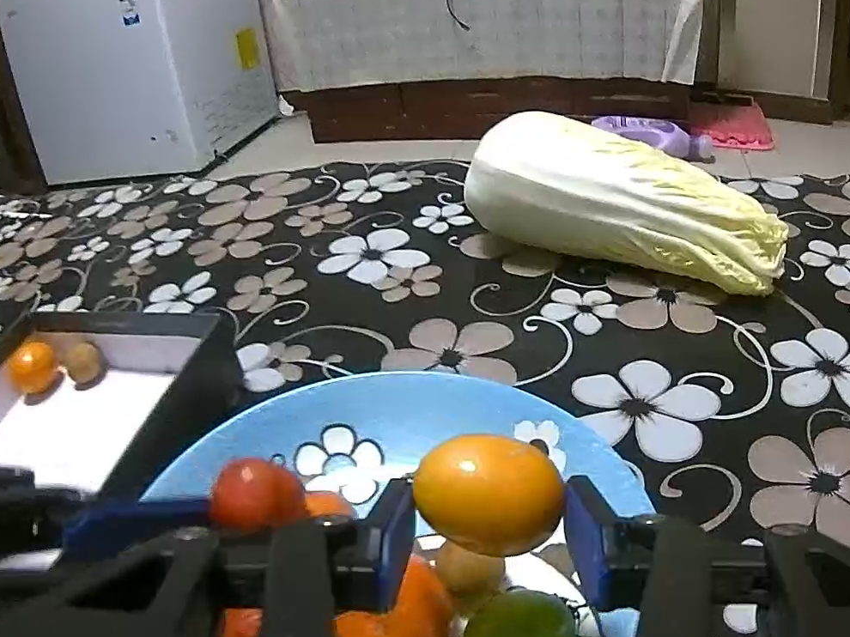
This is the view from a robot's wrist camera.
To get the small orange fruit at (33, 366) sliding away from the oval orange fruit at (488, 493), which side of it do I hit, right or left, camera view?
right

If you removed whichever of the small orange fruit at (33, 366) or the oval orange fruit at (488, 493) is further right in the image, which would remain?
the small orange fruit

